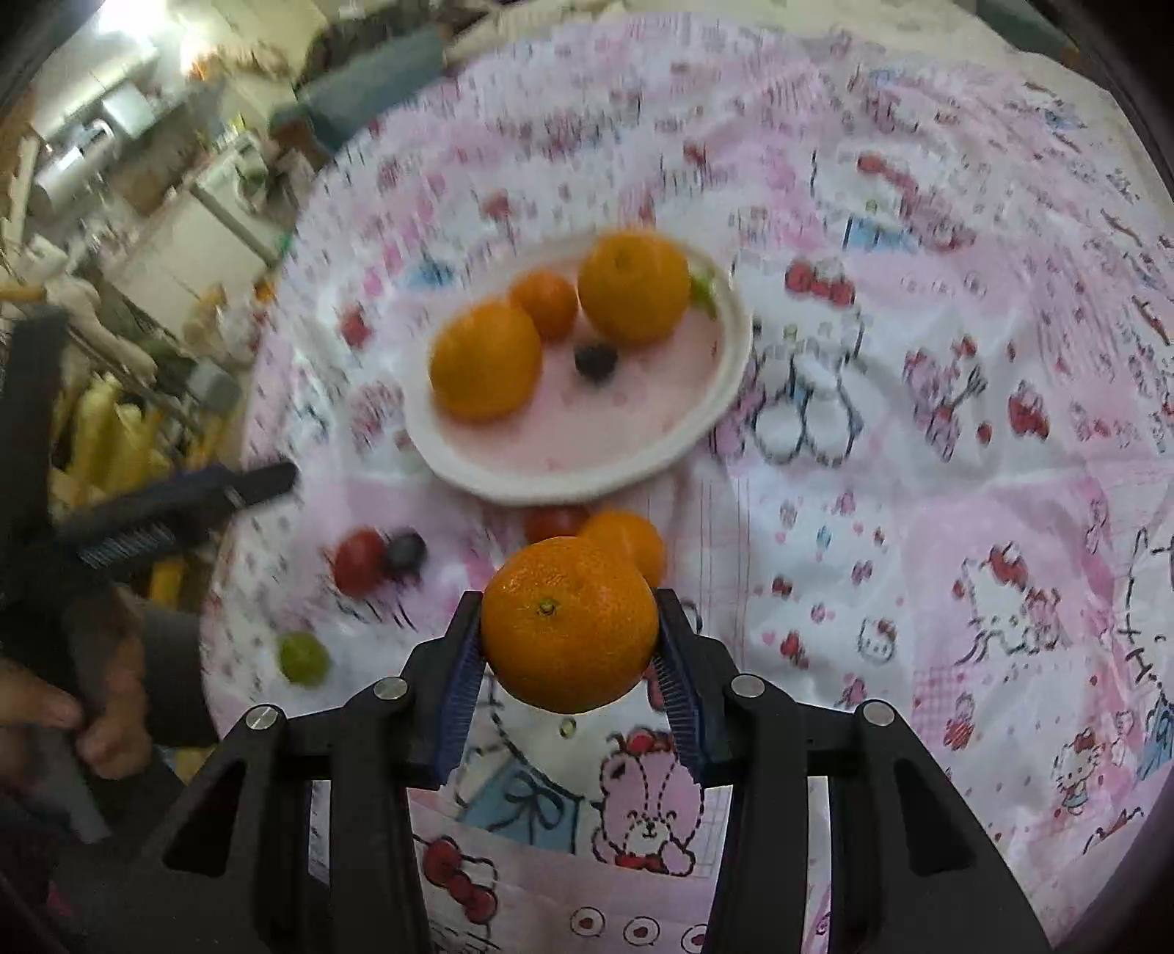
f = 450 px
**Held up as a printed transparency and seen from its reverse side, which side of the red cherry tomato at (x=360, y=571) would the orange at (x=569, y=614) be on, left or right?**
Left

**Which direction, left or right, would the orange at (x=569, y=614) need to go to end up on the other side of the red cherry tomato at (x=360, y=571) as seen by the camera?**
Left

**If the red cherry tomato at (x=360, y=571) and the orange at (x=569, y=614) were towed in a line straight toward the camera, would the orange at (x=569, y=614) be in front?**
Yes

